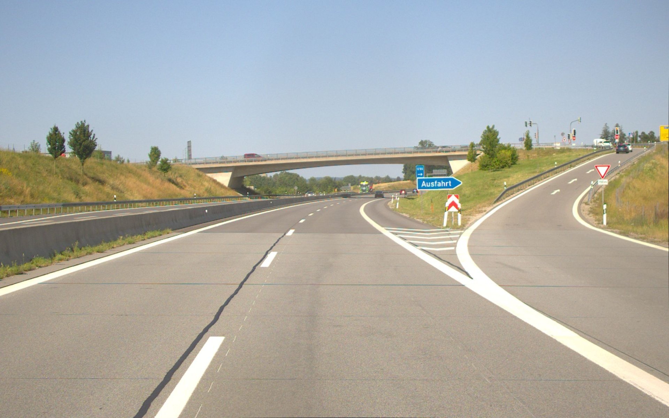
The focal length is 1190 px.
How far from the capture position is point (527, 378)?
9.83 metres

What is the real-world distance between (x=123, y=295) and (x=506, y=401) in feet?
30.4

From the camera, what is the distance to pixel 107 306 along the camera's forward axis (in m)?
15.5

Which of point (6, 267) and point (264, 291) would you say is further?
point (6, 267)

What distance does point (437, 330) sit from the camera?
43.2ft

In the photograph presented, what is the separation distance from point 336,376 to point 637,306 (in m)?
7.42

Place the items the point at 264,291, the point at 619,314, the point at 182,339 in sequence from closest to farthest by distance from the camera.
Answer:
1. the point at 182,339
2. the point at 619,314
3. the point at 264,291

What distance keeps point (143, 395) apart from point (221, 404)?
0.68 metres

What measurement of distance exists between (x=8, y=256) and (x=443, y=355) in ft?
41.8

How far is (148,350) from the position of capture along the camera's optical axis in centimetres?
1129

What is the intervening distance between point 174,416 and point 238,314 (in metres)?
6.61

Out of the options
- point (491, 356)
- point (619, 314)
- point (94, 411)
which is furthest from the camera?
point (619, 314)

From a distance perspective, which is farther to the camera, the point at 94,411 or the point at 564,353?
the point at 564,353

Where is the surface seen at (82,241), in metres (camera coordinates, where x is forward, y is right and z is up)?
(28.29, -5.91, -0.87)

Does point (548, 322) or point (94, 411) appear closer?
point (94, 411)

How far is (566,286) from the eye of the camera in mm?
19337

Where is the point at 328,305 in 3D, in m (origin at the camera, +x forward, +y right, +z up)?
(15.93, -0.05, -1.33)

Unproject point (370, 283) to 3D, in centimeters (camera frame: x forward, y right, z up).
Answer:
(1967, 63, -129)

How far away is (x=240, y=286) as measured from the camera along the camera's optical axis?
18853 millimetres

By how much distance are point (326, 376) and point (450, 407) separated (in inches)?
60.4

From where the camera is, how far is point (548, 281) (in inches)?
803

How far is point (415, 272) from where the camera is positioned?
880 inches

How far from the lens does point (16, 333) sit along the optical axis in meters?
12.5
